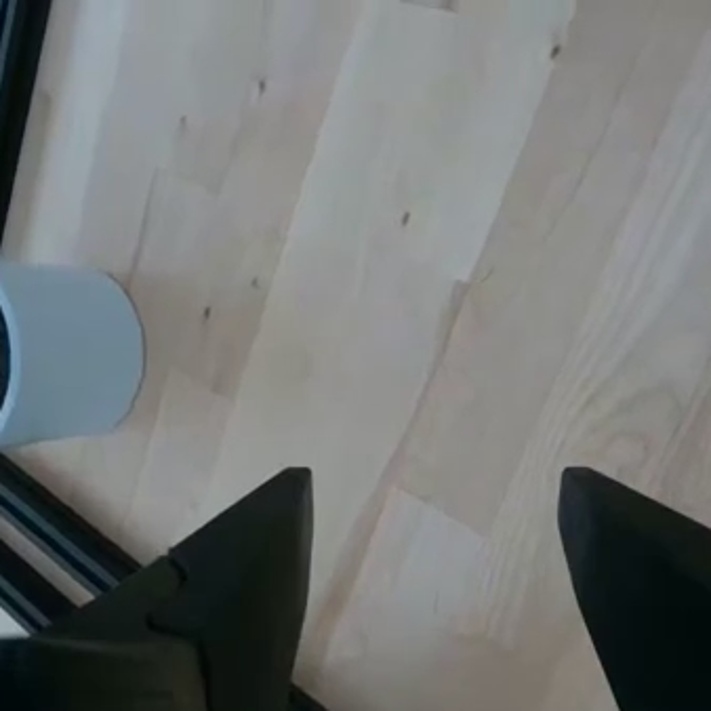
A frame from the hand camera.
lateral move to align with the potted plant @ (x=7, y=350) (inches) = 7 left
the potted plant @ (x=7, y=350) depth along approach from the jaw tips (inches) = 8
